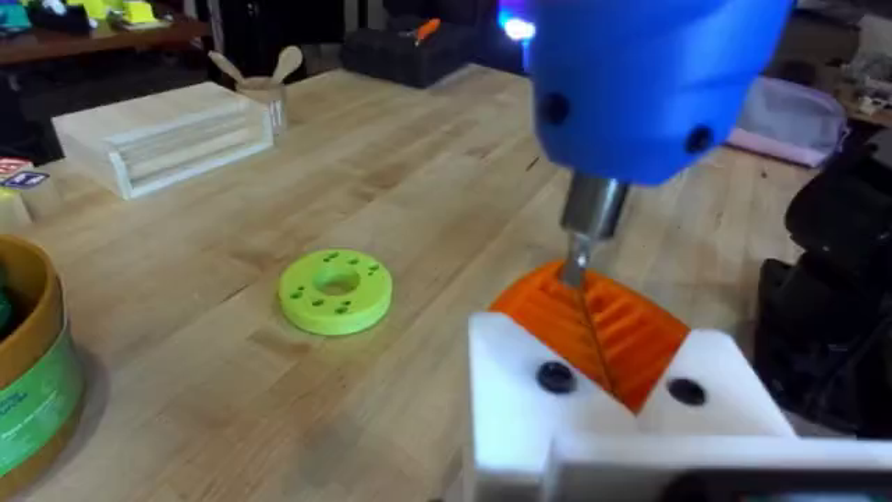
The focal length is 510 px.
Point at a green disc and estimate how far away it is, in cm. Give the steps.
Pixel: (336, 285)
Edge pixels: (278, 292), (390, 292)
Apparent size = 390 - 278 = 112 px
Physical size ≈ 8.7 cm
Depth = focal length · physical size / apparent size = 510 · 8.7 / 112 = 39.6 cm
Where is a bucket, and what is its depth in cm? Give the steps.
Pixel: (42, 374)
Edge pixels: (42, 251), (42, 472)
Apparent size = 472 - 251 = 221 px
Physical size ≈ 12.0 cm
Depth = focal length · physical size / apparent size = 510 · 12.0 / 221 = 27.7 cm
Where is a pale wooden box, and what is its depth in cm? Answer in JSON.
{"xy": [144, 141], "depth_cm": 52.2}
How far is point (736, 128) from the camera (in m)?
0.754
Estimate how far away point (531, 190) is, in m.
0.605
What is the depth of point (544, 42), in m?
0.089
